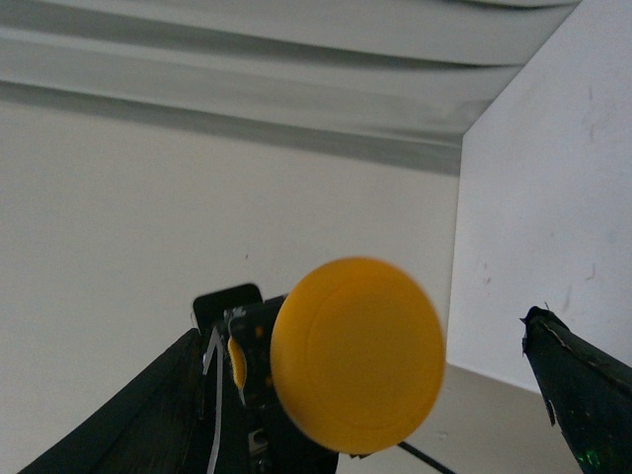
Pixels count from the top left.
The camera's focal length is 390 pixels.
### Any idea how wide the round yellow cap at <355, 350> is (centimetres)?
4 centimetres.

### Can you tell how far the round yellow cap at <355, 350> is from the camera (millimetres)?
80 millimetres.

